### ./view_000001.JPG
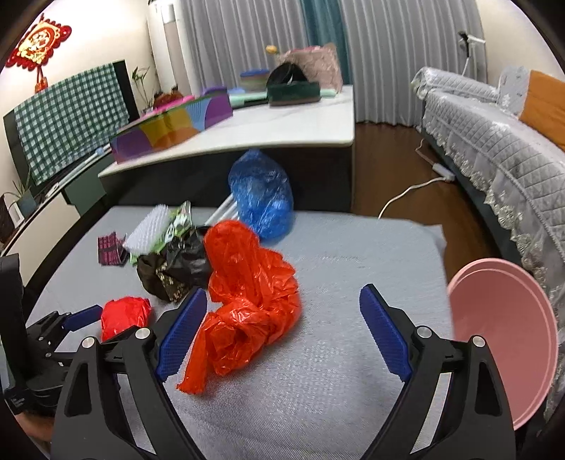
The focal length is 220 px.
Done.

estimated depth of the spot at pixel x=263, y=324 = 0.139 meters
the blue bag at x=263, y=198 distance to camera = 0.254 meters
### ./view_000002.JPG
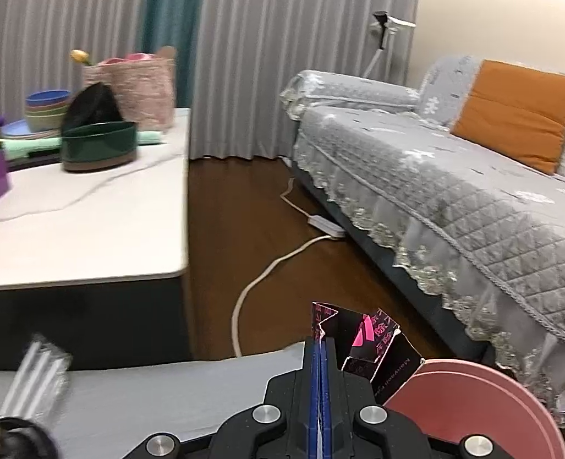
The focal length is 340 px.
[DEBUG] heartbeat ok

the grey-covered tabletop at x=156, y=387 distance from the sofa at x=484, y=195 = 0.612 meters
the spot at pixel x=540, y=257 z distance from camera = 0.429 meters
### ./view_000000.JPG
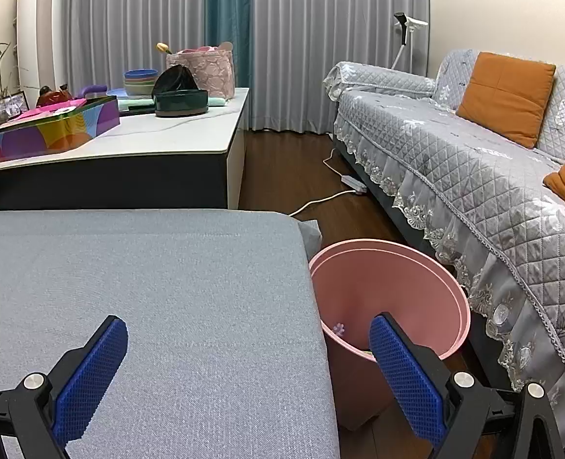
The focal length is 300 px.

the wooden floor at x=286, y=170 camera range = 1.548 meters
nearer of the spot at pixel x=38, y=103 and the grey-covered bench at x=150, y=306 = The grey-covered bench at x=150, y=306
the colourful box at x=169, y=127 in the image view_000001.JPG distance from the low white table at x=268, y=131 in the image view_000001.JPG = 0.188 meters
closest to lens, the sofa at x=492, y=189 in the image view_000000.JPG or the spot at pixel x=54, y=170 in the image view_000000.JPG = The spot at pixel x=54, y=170 in the image view_000000.JPG
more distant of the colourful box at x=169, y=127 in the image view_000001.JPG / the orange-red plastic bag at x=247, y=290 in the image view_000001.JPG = The colourful box
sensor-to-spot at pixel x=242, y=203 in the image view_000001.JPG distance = 0.247 meters
